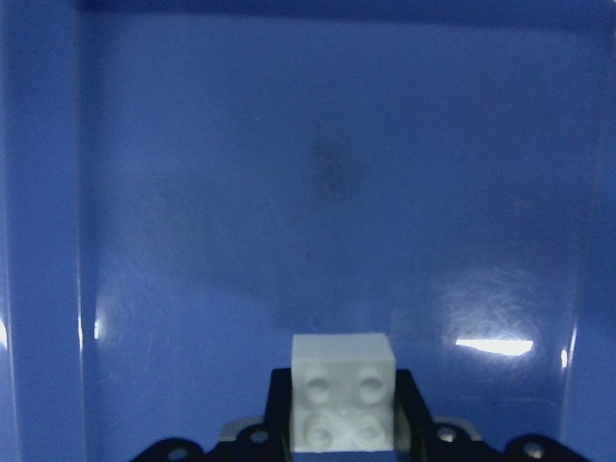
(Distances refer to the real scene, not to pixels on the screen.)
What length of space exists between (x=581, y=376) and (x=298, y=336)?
4.89 inches

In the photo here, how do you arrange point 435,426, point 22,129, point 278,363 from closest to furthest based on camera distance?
point 435,426
point 22,129
point 278,363

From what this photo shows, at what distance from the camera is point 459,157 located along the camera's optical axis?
0.184 metres

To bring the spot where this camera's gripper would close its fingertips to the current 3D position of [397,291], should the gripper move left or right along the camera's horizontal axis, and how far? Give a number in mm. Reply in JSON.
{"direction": "right", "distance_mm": 25}

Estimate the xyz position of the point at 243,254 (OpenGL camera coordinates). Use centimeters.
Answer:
(-2.9, -1.0, -19.7)

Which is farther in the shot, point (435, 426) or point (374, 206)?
point (374, 206)

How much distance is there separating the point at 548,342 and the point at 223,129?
0.166 metres

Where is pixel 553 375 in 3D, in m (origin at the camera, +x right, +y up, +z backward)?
(0.105, -0.062, -0.192)

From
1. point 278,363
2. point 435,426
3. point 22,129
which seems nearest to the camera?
point 435,426

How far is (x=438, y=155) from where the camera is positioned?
0.184 m

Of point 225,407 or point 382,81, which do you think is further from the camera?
point 225,407

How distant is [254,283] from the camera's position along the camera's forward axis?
19.9 cm

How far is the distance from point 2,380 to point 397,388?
0.522 ft

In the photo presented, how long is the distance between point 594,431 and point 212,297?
0.556ft

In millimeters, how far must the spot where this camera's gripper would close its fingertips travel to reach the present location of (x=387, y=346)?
26

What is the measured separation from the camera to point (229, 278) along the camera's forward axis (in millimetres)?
199

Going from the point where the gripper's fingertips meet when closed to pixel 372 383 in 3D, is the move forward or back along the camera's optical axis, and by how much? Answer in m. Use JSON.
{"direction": "back", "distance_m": 0.019}

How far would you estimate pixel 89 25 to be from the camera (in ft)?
0.622

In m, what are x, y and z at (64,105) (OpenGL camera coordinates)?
(-0.104, 0.054, -0.189)

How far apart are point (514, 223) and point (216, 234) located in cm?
12.7

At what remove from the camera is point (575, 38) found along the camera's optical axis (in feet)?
0.573

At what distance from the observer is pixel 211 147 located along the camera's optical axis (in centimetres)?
19.2

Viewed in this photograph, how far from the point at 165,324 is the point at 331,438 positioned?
9.9 cm

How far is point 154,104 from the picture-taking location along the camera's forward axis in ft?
0.630

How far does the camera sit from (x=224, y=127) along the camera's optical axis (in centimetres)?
19.1

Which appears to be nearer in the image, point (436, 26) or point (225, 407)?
point (436, 26)

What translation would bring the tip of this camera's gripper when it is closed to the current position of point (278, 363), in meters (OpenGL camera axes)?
(-0.027, -0.002, -0.042)
